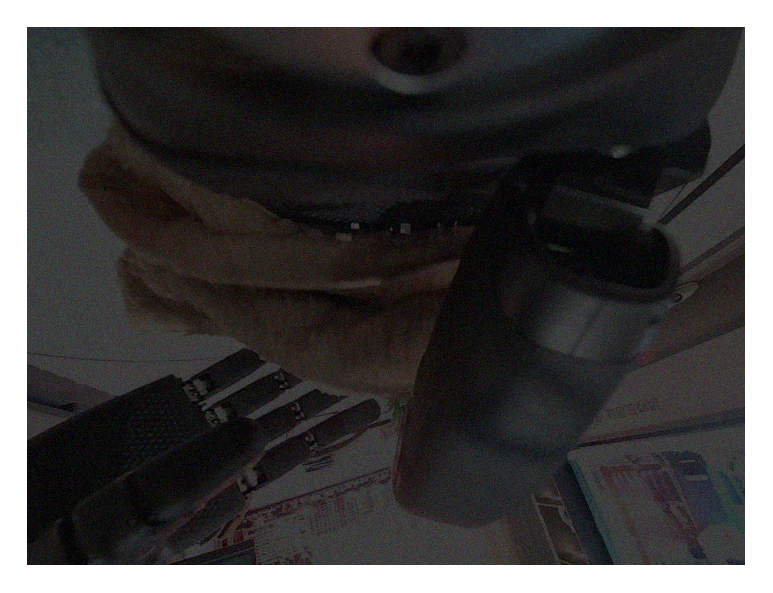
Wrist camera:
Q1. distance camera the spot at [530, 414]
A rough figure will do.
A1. about 0.06 m

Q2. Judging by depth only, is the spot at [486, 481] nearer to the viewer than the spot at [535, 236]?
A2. no

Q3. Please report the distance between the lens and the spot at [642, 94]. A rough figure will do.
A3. about 0.05 m

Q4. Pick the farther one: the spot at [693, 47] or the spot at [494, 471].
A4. the spot at [494, 471]

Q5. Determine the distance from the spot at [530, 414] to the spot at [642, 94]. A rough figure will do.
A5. about 0.05 m

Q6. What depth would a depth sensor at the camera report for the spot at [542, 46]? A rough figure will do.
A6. about 0.04 m

